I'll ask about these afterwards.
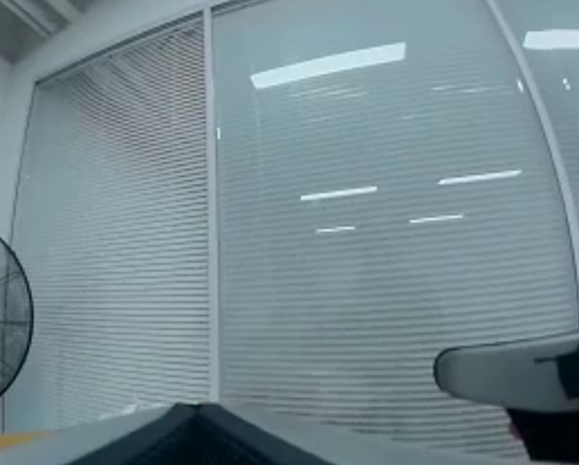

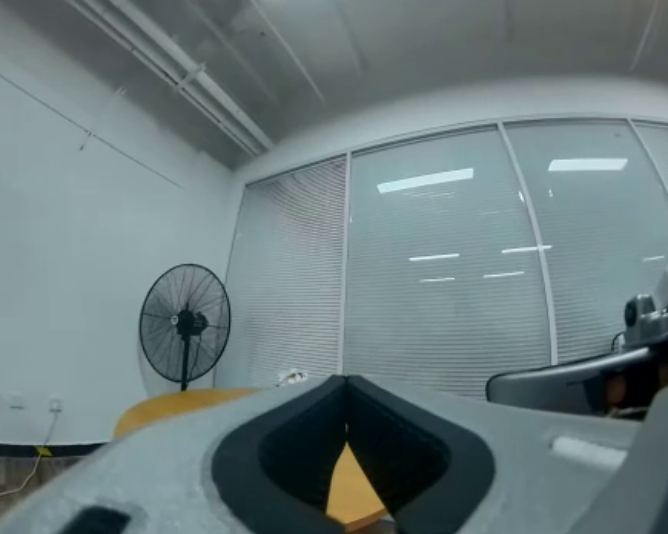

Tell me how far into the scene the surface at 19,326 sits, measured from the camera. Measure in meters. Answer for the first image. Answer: 0.988 m.
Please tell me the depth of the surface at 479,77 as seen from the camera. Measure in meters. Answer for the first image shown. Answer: 1.104 m.
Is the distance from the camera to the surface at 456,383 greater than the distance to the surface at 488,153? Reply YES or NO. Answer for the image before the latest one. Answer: NO.
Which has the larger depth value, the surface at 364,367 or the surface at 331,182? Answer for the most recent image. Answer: The surface at 331,182.
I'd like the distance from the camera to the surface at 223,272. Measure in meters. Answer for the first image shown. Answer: 1.082 m.
